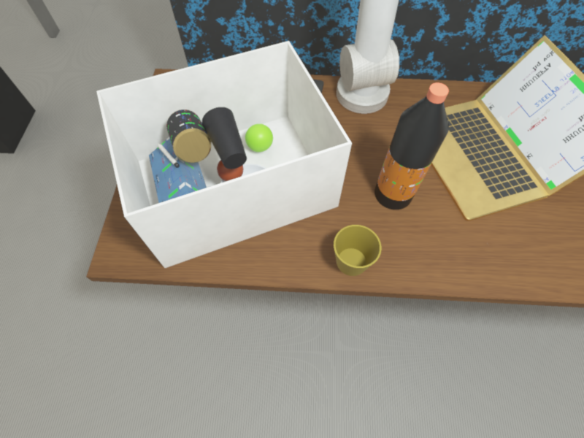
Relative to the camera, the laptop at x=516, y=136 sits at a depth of 93.0 centimeters.
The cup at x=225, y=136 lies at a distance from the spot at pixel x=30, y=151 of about 179.1 centimeters.
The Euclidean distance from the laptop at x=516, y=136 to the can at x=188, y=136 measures 77.5 centimeters.
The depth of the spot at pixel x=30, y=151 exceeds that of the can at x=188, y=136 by 125.3 centimeters.
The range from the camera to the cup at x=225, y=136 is 70.8 centimeters.
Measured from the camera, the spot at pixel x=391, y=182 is 78.7 centimeters away.
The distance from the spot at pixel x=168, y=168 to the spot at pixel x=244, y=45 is 74.3 centimeters.
